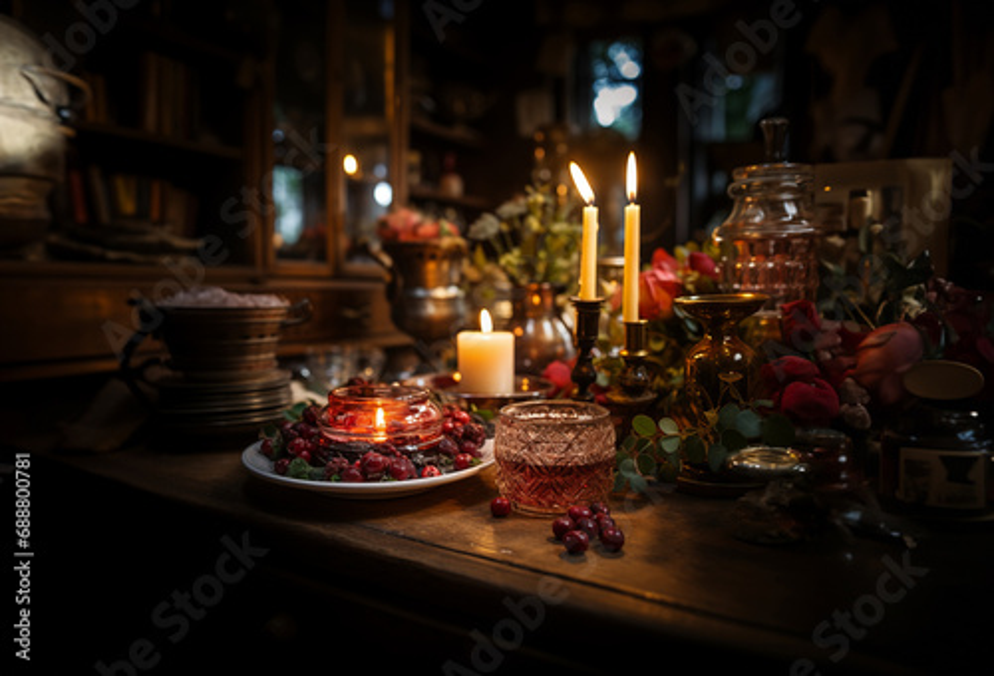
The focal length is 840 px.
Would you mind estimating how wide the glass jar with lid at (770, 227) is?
The true width of the glass jar with lid at (770, 227) is 105 millimetres.
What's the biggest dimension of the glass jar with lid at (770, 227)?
Judging from the image, the glass jar with lid at (770, 227) is about 213 millimetres long.
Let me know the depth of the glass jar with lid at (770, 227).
Seen from the camera, the glass jar with lid at (770, 227) lies at a depth of 896 millimetres.
